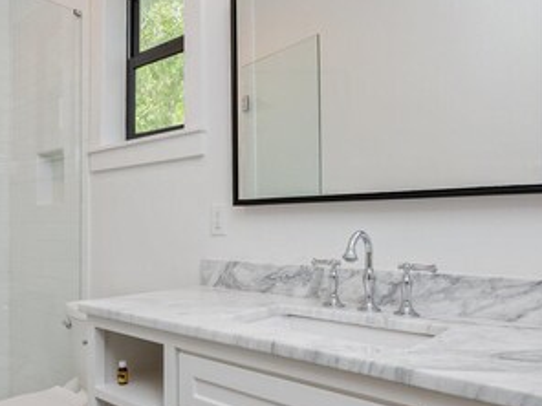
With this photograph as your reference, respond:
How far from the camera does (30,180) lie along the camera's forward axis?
2326 millimetres

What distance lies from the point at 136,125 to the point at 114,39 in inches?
16.6

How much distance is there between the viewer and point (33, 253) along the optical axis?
7.58 ft

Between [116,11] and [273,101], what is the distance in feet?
3.77

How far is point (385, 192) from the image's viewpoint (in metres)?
1.47

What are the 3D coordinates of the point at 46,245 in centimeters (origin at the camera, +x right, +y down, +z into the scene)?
(-111, 21, 233)

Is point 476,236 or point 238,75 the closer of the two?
point 476,236

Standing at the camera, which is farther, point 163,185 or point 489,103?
point 163,185

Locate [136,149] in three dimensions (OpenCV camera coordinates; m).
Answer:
(-0.60, -0.23, 2.14)

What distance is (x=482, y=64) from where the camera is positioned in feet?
4.41

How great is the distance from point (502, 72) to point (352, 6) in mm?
481

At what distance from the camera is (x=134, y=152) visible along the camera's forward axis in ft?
7.05

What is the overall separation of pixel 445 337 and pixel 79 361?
1566mm

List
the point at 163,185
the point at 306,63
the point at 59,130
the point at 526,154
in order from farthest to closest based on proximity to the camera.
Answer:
the point at 59,130 → the point at 163,185 → the point at 306,63 → the point at 526,154

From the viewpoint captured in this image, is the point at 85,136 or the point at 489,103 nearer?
the point at 489,103

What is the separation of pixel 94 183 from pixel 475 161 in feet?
5.60

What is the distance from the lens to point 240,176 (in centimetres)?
179

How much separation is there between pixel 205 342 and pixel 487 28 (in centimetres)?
103

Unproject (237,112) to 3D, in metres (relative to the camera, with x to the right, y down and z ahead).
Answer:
(-0.13, -0.32, 1.80)

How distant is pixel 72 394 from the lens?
6.11 feet

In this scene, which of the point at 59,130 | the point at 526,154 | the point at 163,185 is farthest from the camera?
the point at 59,130

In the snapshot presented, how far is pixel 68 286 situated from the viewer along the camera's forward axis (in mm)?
2351

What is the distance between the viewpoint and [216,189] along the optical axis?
188 cm
